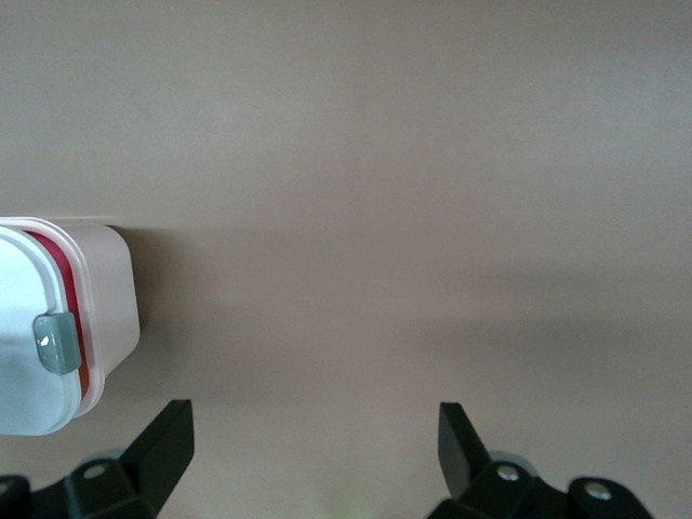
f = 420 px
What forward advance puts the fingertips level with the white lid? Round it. 11 inches
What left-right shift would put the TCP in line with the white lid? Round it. left: 12 inches
